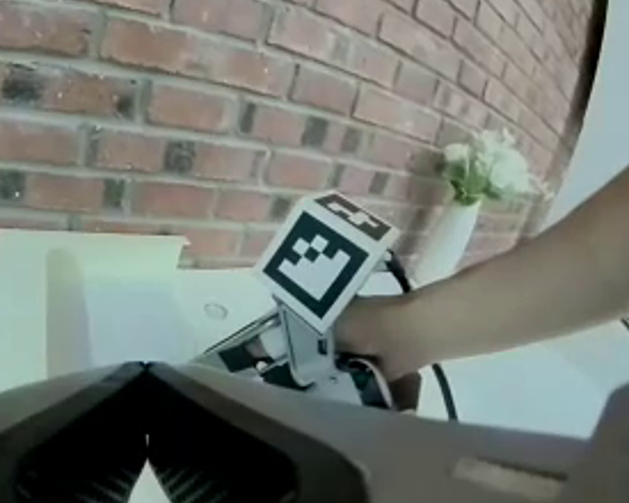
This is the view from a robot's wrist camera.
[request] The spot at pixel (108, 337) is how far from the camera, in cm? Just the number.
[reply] 31
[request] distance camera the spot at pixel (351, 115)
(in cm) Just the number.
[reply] 52
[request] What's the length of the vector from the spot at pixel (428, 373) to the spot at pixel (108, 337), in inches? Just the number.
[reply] 16
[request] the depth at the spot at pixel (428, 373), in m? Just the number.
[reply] 0.51
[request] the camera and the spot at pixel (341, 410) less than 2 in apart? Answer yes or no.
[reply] no
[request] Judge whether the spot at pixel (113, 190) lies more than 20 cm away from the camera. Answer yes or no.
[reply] yes
